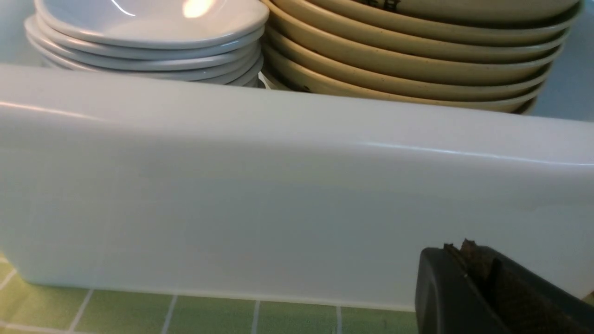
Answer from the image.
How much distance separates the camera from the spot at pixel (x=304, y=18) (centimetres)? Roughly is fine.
I'd say 27 centimetres.
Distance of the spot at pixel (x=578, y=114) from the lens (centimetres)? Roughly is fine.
Roughly 31 centimetres from the viewpoint.
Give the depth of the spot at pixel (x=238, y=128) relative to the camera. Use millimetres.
Looks like 146 millimetres.
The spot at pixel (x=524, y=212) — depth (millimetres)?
Approximately 167 millimetres.
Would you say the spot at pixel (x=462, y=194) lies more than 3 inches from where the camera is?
Yes
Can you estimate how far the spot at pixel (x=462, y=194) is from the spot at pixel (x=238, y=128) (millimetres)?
About 88 millimetres apart.
